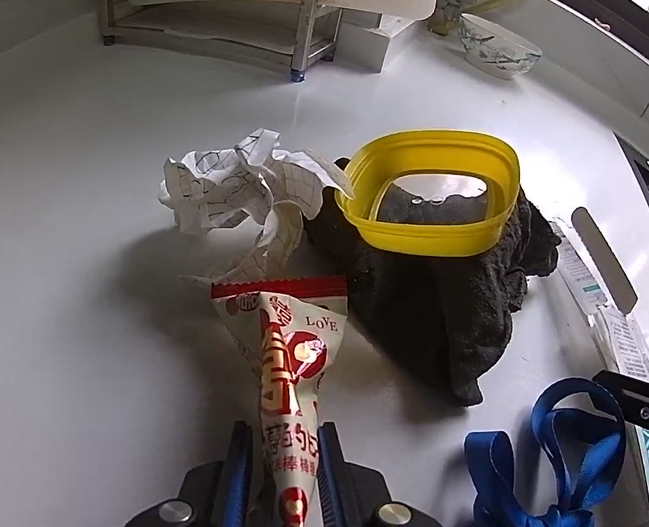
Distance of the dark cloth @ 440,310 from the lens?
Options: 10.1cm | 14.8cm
14.8cm

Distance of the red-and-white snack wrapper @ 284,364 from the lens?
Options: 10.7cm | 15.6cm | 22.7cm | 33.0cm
10.7cm

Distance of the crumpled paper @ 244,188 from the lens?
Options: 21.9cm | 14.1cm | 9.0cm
14.1cm

